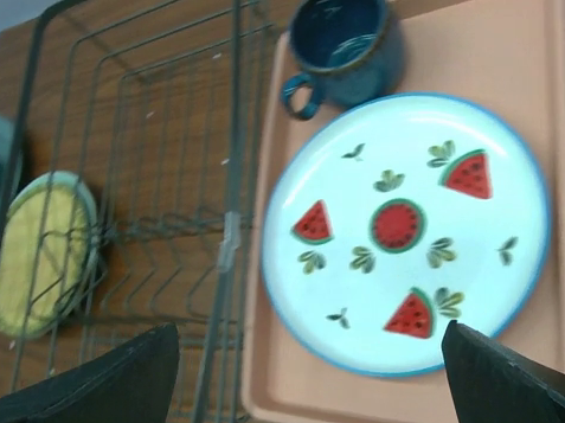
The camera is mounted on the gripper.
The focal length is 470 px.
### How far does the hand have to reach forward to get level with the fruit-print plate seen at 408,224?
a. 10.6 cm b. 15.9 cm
b

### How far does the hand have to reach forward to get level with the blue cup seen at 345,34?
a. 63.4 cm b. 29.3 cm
b

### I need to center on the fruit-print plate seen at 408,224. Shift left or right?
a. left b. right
b

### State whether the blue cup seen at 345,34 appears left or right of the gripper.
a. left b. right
b

